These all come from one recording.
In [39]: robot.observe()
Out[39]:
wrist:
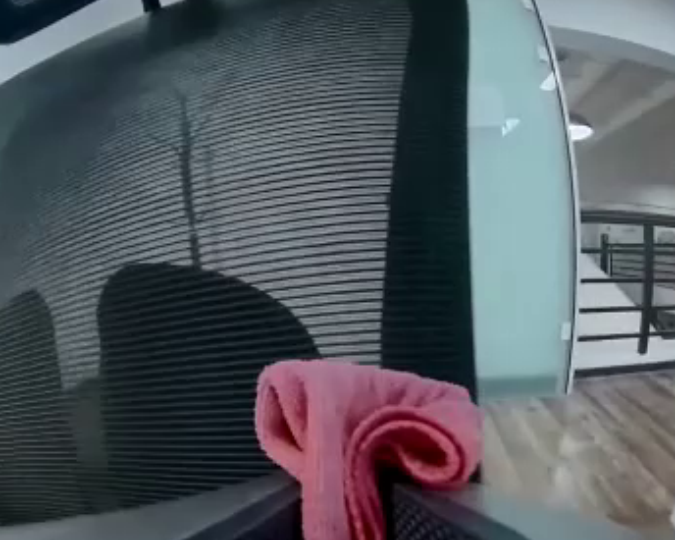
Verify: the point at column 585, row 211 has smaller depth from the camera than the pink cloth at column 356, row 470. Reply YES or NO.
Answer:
NO
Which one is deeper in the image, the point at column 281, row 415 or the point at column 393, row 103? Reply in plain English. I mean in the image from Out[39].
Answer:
The point at column 393, row 103, by depth.
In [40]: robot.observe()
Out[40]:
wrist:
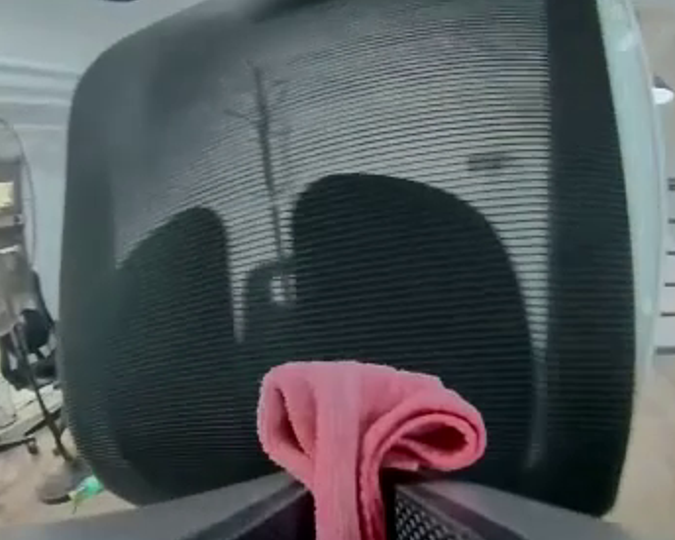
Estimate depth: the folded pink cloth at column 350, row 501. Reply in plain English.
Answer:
7.5 centimetres or so.
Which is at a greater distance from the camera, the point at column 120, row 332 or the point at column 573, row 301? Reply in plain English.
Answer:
I think the point at column 120, row 332.
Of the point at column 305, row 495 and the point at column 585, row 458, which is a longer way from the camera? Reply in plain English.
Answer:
The point at column 585, row 458 sits farther back.
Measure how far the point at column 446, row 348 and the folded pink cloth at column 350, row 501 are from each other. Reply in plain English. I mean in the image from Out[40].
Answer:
Around 9.7 centimetres.
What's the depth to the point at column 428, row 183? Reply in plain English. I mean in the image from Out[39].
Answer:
About 15.3 centimetres from the camera.
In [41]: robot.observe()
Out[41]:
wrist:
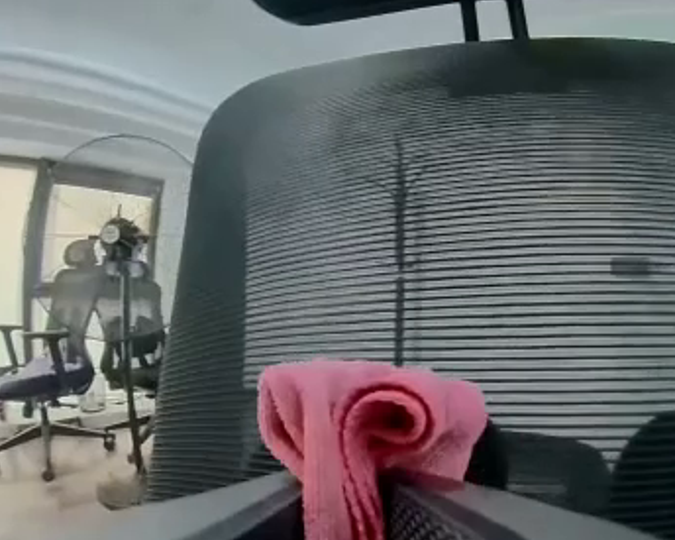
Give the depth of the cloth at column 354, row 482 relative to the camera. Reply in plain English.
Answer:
It's roughly 7.2 centimetres from the lens.
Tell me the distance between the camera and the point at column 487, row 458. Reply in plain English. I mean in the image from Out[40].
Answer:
Close to 12.3 centimetres.
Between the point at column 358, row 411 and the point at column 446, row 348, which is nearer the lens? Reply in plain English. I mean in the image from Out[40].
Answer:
That's the point at column 358, row 411.
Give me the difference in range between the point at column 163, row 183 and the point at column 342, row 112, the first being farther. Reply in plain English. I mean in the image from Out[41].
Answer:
By about 195.5 centimetres.
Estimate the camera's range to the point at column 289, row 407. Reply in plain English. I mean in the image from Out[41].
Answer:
The point at column 289, row 407 sits about 8.6 centimetres away.
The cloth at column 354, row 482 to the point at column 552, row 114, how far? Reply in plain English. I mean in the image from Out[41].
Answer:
Just about 22.6 centimetres.
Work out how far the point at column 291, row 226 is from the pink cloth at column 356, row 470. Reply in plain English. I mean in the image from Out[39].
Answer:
approx 11.4 centimetres
